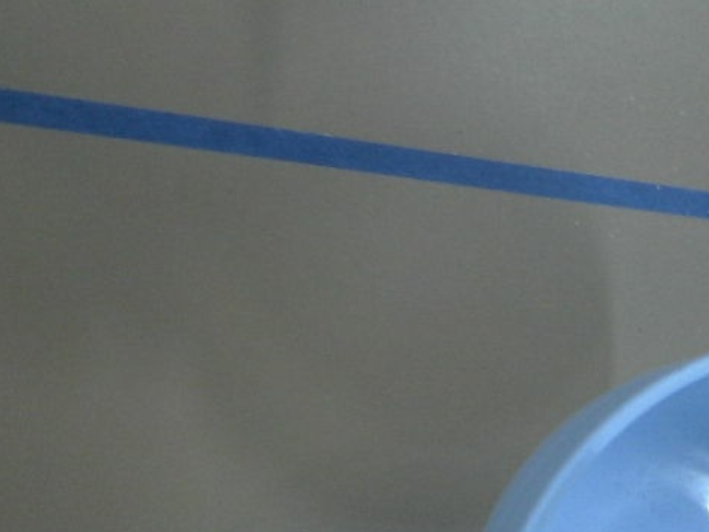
Query: Tell me the distance from the viewpoint to pixel (619, 528). Answer in inches.
Result: Maybe 7.1 in.
Query: If I'm looking through this camera, how far away is pixel (183, 401) in inches?
Result: Approximately 8.7 in.
Query: Please report the distance between the lens and pixel (278, 508). Answer in inches.
Result: Close to 8.9 in.
Query: Camera-to-pixel (59, 169) range in inches?
Result: 8.4 in, roughly.
